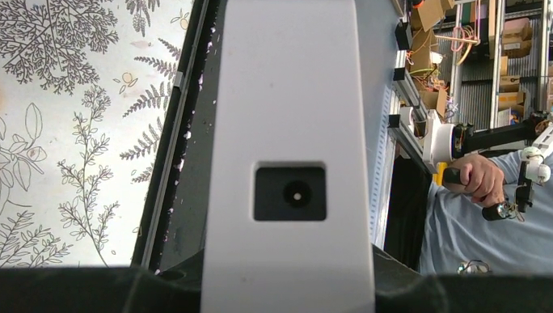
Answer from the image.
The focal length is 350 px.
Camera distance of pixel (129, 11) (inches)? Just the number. 10.1
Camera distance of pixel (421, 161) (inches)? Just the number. 37.6
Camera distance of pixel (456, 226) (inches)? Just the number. 38.6
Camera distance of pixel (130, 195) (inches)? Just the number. 10.2
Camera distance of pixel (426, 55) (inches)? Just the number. 124.8
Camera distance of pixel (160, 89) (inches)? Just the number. 11.0
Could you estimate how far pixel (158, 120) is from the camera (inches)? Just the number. 11.0
